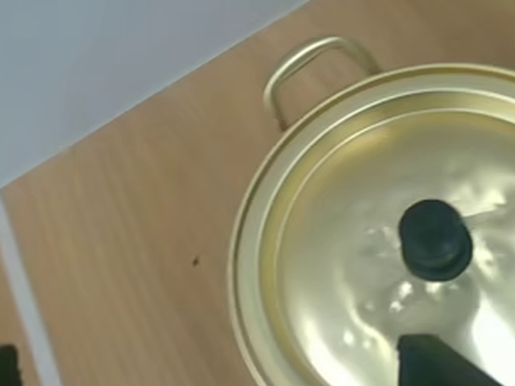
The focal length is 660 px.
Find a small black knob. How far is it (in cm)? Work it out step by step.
Location: (436, 239)
Edges: (402, 257), (464, 226)
Apparent span = sqrt((464 - 402)**2 + (257 - 226)**2) = 69 px
True span ~ 2.5 cm
Depth = focal length * true span / apparent span = 660 * 2.5 / 69 = 23.9 cm
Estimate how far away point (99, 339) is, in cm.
36.9
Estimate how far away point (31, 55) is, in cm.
34.9
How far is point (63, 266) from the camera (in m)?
0.392
